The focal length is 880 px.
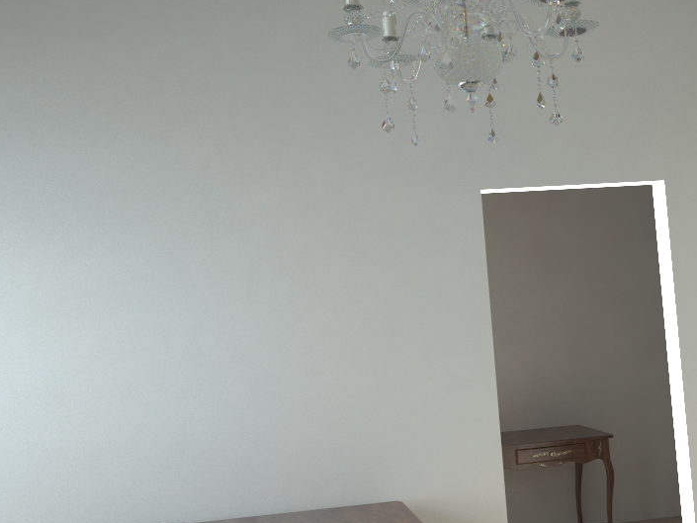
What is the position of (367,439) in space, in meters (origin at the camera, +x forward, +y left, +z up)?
(3.85, -0.08, -0.78)

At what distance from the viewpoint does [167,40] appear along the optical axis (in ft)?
12.7

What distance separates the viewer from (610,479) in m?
5.11

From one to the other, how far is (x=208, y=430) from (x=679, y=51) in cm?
283

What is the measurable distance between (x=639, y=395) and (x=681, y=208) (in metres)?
2.00

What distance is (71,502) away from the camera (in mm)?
3669

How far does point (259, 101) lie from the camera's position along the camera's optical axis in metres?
3.90

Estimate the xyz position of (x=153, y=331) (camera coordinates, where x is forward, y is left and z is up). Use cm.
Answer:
(376, 83, -30)

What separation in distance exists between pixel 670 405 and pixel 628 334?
555 mm

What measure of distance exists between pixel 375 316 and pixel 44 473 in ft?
5.04

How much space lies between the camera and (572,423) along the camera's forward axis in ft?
18.6

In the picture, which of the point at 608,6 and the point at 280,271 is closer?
the point at 280,271

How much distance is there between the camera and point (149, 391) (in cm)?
374

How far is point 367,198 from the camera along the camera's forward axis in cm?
393

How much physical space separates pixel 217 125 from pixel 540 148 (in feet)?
4.85

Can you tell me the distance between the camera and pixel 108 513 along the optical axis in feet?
12.1

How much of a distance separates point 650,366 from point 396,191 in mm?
2730

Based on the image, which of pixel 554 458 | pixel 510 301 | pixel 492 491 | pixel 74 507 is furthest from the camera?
pixel 510 301

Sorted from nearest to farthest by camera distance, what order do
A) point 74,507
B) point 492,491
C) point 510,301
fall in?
point 74,507, point 492,491, point 510,301

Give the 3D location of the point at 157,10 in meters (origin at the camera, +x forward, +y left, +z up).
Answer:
(3.87, 0.83, 1.10)

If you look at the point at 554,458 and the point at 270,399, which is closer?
the point at 270,399

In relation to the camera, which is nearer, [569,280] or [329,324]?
[329,324]

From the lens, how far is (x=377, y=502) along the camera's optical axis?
3836 mm
